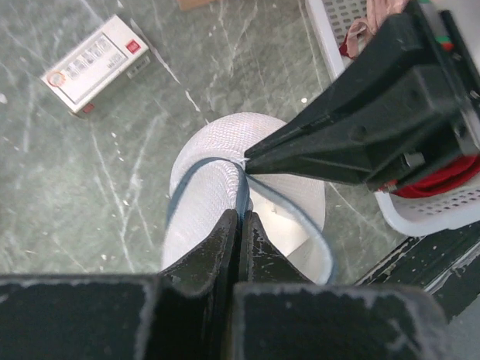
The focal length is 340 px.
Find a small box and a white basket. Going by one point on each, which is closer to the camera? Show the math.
Small box: pixel (109, 56), depth ≈ 37.2 cm
White basket: pixel (419, 217), depth ≈ 33.6 cm
Compare the depths: 33.6 < 37.2
Answer: white basket
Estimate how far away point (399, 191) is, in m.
0.367
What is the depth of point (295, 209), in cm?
23.6
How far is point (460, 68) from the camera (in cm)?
14.4
